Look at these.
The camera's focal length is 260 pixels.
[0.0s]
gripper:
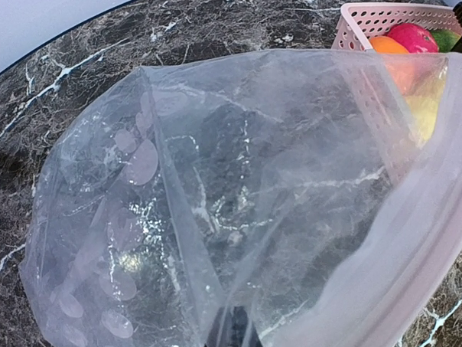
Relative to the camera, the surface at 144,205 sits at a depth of 256mm.
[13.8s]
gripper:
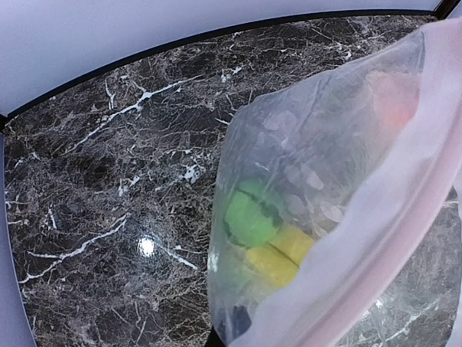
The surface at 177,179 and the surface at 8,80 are 415mm apart.
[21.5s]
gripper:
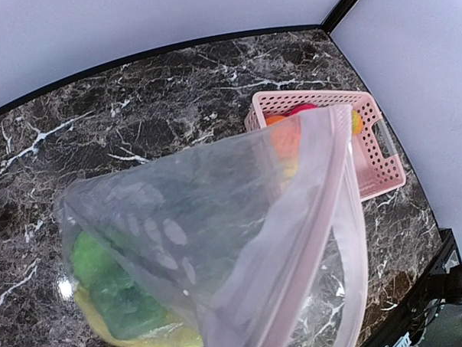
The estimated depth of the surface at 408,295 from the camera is 470mm.
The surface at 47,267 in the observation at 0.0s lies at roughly 234mm from the camera.
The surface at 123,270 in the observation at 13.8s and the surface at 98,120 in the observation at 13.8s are 258mm apart.
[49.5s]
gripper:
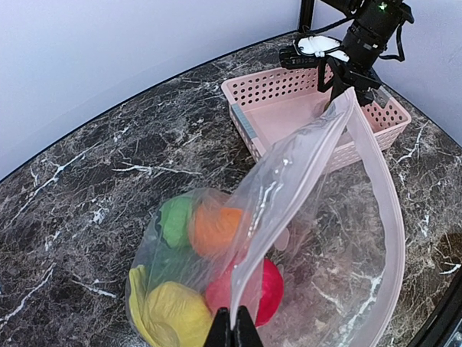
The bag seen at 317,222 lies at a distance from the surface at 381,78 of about 533mm.
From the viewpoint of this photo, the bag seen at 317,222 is 378mm away.
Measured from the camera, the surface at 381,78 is 642mm away.
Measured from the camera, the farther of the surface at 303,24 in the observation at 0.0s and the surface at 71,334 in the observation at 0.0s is the surface at 303,24 in the observation at 0.0s.
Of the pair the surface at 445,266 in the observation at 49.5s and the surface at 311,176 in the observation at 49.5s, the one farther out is the surface at 445,266 in the observation at 49.5s.
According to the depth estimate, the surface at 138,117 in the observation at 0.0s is 278mm from the camera.
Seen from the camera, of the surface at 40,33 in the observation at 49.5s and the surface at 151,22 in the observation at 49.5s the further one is the surface at 151,22 in the observation at 49.5s.
